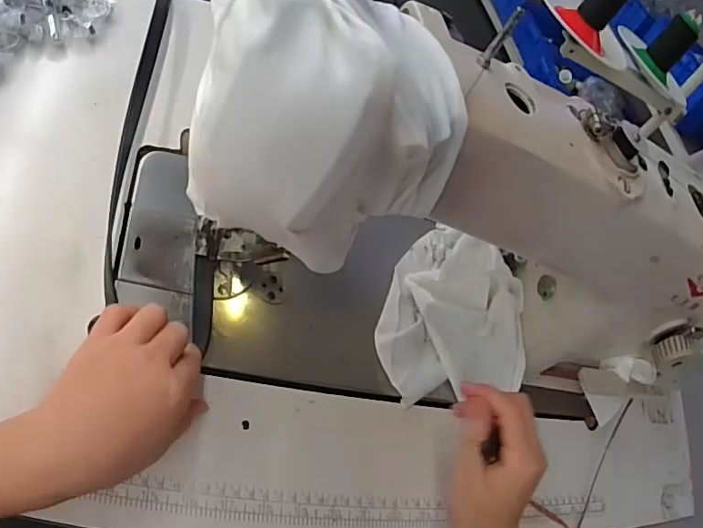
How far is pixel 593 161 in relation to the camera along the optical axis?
291 millimetres

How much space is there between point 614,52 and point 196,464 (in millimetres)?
585

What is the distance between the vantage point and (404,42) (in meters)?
0.26

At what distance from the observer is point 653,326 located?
0.43 meters

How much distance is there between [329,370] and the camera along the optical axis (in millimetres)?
404

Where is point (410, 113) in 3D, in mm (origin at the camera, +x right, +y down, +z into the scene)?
(26, -61, 224)

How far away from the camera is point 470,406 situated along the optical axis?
343 mm

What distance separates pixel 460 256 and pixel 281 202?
0.23 m

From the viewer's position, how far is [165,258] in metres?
0.38

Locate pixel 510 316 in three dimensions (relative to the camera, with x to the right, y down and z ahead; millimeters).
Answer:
(136, 42, 459)

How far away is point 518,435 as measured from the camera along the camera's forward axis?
12.77 inches

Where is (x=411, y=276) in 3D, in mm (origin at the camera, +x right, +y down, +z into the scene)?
(52, 11, 480)

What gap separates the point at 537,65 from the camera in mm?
1949

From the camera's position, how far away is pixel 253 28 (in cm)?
21.2
